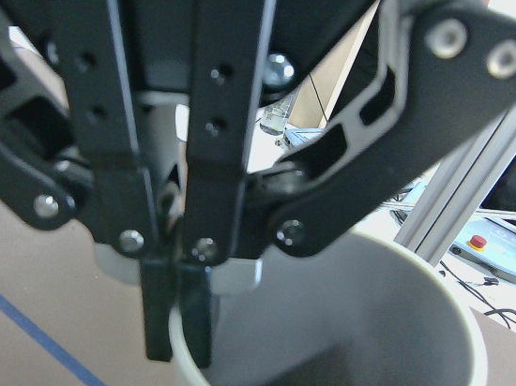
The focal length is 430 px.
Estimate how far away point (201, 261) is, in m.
0.10
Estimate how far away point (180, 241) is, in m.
0.10
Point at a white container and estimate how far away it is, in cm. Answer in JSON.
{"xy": [359, 329], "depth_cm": 16.9}
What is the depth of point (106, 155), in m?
0.09
